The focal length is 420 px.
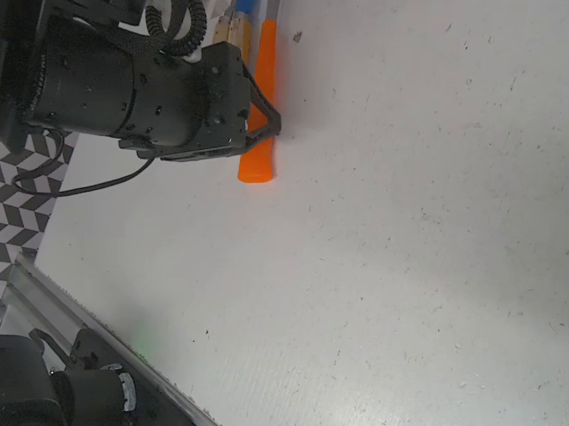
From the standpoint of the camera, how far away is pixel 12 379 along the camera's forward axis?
302 millimetres

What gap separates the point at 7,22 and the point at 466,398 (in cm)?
30.9

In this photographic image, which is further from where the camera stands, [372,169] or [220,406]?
[220,406]

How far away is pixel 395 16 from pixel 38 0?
0.252m

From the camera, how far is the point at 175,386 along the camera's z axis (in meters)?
0.383

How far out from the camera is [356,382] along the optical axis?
0.298 metres

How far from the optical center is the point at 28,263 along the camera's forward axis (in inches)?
22.34

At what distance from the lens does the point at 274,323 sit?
341 millimetres

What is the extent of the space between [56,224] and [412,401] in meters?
0.478

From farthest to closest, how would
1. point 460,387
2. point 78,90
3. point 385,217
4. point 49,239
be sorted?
1. point 49,239
2. point 385,217
3. point 460,387
4. point 78,90

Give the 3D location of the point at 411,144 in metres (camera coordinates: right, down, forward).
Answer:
(0.093, -0.046, 0.310)

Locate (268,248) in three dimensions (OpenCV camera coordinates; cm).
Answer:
(-1.3, 2.9, 35.9)

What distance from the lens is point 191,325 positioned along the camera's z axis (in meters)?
0.387

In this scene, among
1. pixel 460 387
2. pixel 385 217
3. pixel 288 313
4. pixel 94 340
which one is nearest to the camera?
pixel 460 387

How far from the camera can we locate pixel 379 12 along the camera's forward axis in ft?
1.134

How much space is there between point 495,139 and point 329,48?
15.5cm

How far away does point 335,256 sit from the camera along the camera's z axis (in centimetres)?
32.5

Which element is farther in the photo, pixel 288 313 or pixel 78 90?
pixel 288 313

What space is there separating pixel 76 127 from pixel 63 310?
341mm

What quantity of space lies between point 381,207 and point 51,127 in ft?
0.714

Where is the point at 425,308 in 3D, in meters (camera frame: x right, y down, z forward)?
(0.094, 0.060, 0.283)

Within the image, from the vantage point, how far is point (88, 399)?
1.139ft

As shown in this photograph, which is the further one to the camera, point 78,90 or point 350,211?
point 350,211
